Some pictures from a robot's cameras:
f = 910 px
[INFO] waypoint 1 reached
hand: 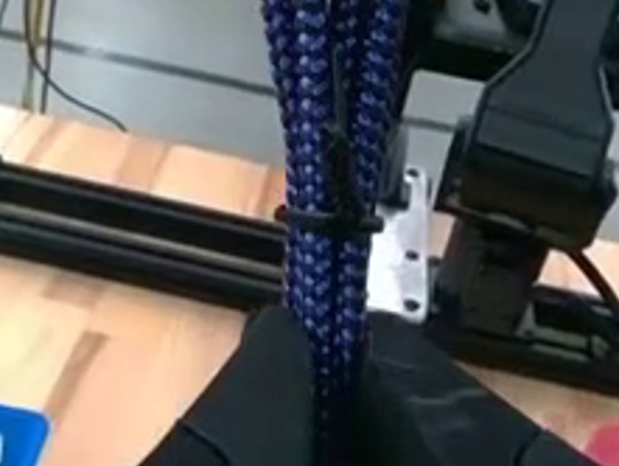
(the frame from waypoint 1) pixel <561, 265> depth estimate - 65.1 cm.
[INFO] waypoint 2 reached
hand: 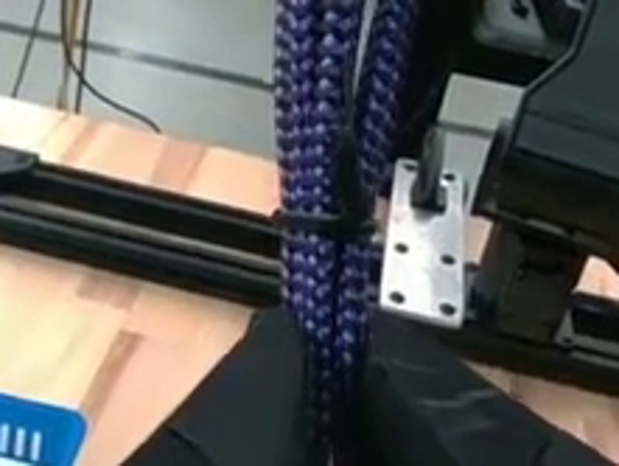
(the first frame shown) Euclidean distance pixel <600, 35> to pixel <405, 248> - 19.0 cm.
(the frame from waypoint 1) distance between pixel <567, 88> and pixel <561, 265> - 20.1 cm.
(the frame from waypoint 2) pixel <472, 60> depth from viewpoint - 92.9 cm.
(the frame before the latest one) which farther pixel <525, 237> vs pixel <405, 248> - Pixel <405, 248>.
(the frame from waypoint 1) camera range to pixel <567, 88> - 48.0 cm.
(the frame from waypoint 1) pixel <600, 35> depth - 48.2 cm.
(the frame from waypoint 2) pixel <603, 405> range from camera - 54.2 cm.
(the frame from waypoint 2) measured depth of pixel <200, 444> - 7.2 cm.
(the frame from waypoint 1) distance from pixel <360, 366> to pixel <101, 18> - 325.3 cm.
